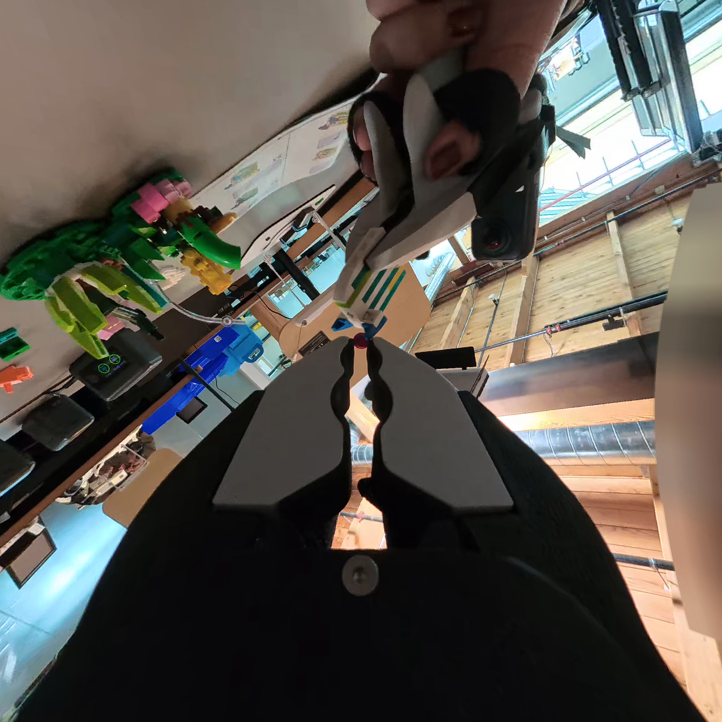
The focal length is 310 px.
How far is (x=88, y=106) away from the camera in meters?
0.11

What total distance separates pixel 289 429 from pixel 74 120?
13.4 cm

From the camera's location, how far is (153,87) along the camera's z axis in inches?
4.74

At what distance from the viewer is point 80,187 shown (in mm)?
139

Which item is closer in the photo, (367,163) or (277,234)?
(367,163)

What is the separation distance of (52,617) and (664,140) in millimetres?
8910

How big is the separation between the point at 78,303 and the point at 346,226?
3.786 ft

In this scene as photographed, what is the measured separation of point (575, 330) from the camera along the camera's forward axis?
3.75 metres

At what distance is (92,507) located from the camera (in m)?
2.97

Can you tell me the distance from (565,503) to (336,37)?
9.98 inches

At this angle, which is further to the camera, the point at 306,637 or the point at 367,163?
the point at 367,163

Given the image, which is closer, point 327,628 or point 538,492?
point 327,628

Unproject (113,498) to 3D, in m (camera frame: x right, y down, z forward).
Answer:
(-1.089, 0.606, 1.385)

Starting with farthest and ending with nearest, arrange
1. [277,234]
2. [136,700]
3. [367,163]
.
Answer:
[277,234] > [367,163] > [136,700]

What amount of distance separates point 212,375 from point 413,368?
2292 mm

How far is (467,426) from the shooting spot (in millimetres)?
83

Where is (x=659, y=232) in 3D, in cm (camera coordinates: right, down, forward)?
(390.0, -167.0, 399.7)

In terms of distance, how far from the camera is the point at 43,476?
1.25m

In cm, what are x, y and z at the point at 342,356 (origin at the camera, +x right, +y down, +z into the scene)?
(-0.6, -0.2, 11.3)

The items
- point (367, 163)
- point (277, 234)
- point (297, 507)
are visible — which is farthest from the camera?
point (277, 234)

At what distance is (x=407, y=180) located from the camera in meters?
0.17

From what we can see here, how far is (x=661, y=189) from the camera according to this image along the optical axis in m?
4.34

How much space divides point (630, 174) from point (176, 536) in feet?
23.07
